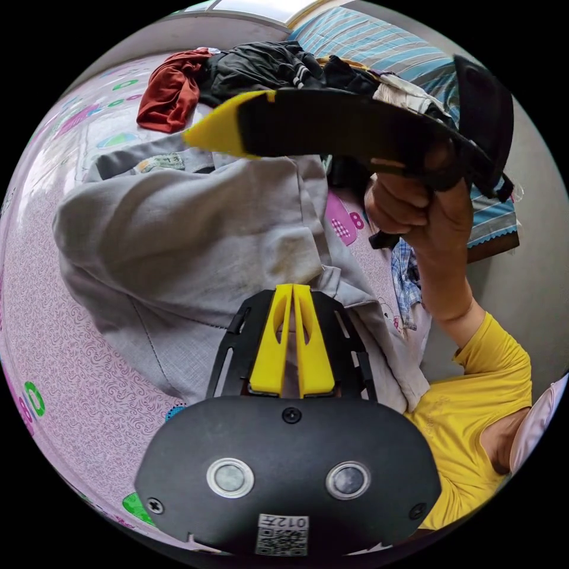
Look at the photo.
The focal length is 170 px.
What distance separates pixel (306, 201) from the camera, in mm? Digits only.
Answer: 167
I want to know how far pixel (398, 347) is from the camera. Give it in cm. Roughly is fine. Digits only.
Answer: 23
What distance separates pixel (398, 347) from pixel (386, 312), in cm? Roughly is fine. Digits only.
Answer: 7
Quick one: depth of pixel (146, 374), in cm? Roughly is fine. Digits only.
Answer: 9
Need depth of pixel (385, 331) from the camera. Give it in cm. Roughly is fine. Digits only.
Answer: 21
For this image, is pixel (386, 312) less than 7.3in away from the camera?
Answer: No.
